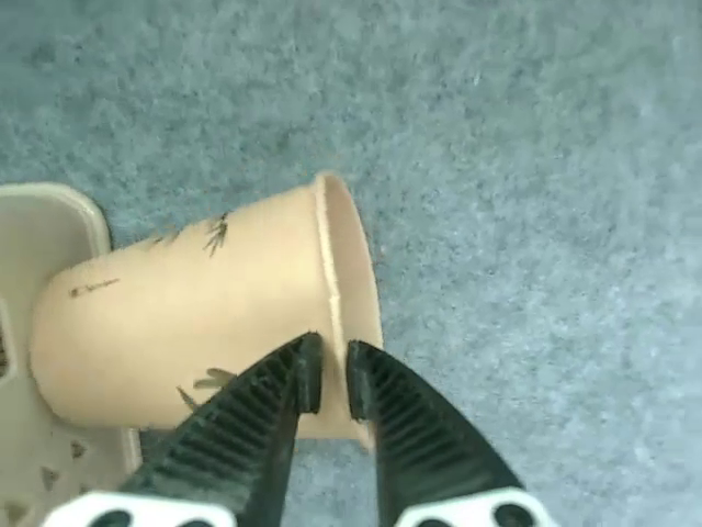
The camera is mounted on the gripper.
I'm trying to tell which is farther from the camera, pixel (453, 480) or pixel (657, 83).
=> pixel (657, 83)
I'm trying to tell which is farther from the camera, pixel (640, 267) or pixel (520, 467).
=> pixel (520, 467)
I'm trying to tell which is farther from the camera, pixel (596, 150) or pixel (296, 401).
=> pixel (596, 150)
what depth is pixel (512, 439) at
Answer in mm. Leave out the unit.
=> 186
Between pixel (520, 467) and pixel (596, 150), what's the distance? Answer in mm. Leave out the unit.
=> 118
